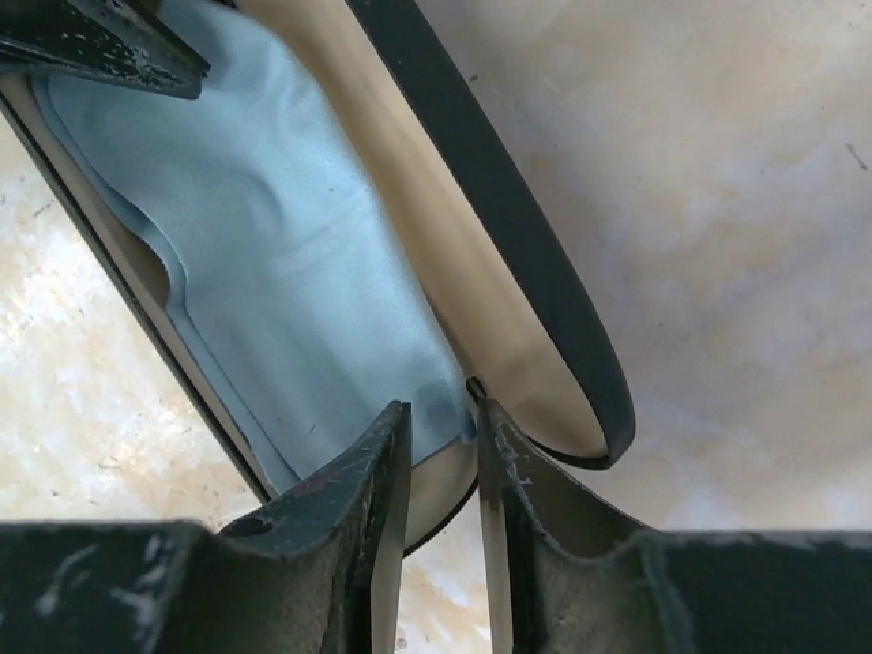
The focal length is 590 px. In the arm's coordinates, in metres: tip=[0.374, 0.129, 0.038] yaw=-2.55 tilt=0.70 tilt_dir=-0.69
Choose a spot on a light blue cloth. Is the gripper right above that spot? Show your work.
Light blue cloth: at (224, 170)
Going straight down, the gripper lands at: (445, 410)
Offset right in the picture: about -0.056 m
Offset up in the picture: about 0.060 m
Picture right, in the arm's axes = (cos(yaw), sin(yaw)) = (cos(-2.55), sin(-2.55)) = (-0.830, -0.558)
Picture up, in the arm's axes = (-sin(yaw), cos(yaw)) = (0.558, -0.830)
Move = offset right * picture right + offset up * picture up = -0.056 * (-0.830, -0.558) + 0.060 * (0.558, -0.830) = (0.080, -0.019) m
New position = tip + move = (0.374, 0.129) + (0.080, -0.019) = (0.454, 0.110) m
Length of the move = sqrt(0.080^2 + (-0.019)^2) = 0.082 m
Lined up (within 0.02 m)? 0.082 >= 0.02, so no
